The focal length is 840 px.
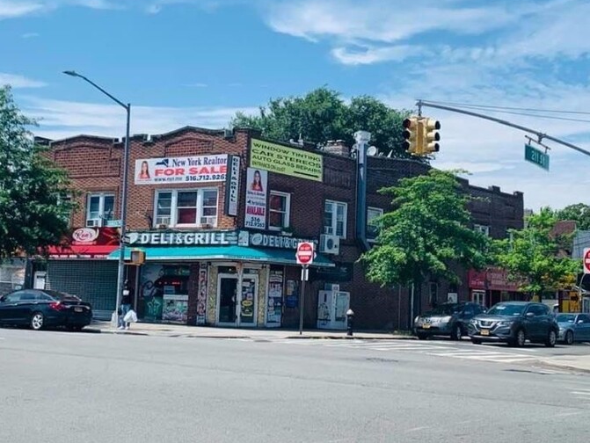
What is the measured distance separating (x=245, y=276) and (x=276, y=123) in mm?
30702

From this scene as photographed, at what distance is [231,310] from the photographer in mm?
35972

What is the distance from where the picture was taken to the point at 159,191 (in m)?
37.4

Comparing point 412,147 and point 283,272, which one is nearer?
point 412,147

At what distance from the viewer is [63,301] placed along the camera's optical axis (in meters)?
29.1

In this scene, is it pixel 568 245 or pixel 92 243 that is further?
pixel 568 245

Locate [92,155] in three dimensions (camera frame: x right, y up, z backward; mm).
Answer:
(-9752, 3201, -40317)

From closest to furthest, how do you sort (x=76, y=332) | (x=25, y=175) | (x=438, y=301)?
(x=76, y=332), (x=25, y=175), (x=438, y=301)

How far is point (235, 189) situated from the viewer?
35.0 metres

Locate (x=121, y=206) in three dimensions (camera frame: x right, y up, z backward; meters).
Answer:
(-7.75, 0.69, -37.43)

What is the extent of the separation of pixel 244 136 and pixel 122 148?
22.8 ft

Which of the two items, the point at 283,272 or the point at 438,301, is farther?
the point at 438,301

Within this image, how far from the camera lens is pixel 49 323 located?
1140 inches

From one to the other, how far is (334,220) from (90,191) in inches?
464

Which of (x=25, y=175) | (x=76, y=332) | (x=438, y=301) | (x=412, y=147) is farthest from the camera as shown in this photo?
(x=438, y=301)

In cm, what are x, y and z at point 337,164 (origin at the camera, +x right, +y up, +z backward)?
(202, 271, -4005)

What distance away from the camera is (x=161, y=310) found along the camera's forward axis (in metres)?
37.0

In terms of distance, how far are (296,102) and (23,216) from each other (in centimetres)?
3317

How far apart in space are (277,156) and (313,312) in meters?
7.47

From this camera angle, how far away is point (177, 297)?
36538 millimetres

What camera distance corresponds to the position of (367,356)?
72.7 ft

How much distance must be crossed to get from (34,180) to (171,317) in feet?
27.0

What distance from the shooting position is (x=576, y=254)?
67.6 meters
